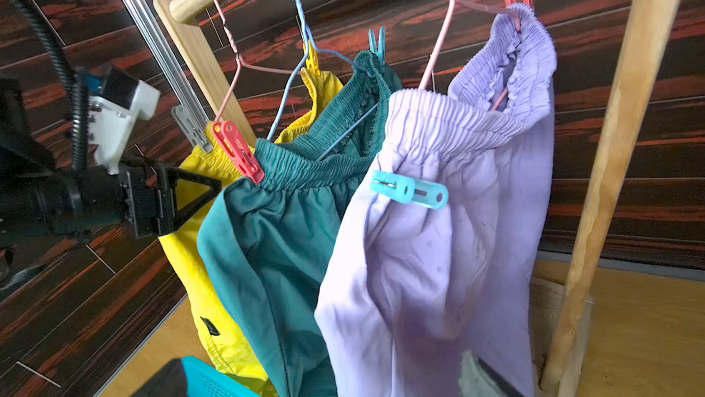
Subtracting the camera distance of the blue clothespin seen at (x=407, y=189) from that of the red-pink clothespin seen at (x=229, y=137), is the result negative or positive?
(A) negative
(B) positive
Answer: (B) positive
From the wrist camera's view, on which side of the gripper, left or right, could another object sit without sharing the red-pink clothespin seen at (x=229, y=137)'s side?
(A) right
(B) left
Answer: (A) right
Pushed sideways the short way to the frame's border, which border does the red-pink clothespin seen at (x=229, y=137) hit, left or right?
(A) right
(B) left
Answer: (B) left
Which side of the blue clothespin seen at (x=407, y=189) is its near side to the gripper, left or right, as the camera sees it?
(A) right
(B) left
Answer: (B) left
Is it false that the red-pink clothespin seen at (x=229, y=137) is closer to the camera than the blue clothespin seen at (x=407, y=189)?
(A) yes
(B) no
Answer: (A) yes
